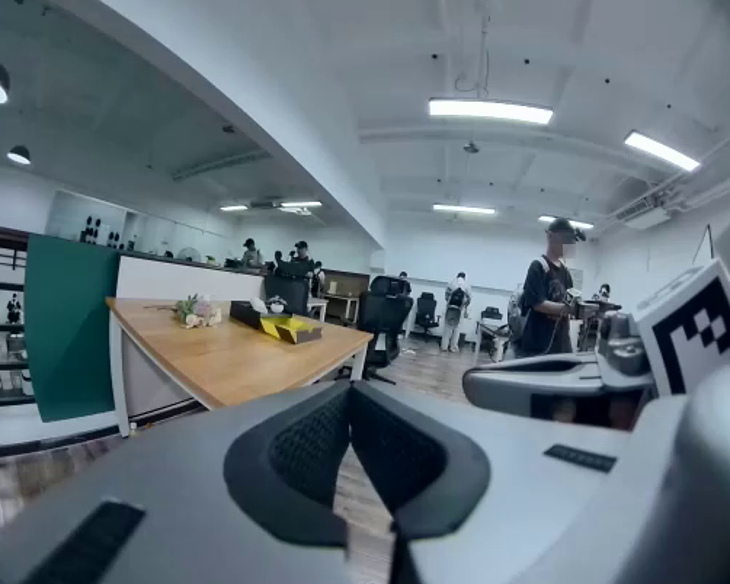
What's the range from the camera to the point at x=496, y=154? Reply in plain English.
I'd say 295 centimetres.
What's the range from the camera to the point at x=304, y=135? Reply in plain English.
I'd say 188 centimetres.
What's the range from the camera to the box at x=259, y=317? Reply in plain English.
I'd say 88 centimetres.
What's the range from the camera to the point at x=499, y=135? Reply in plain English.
I'd say 247 centimetres.
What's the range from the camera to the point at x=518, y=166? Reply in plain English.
I'd say 308 centimetres.
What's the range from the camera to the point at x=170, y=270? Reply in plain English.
I'd say 93 centimetres.
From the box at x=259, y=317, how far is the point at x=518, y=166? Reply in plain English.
Straight line: 445 centimetres.
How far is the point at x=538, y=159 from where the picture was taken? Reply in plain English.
About 273 centimetres.
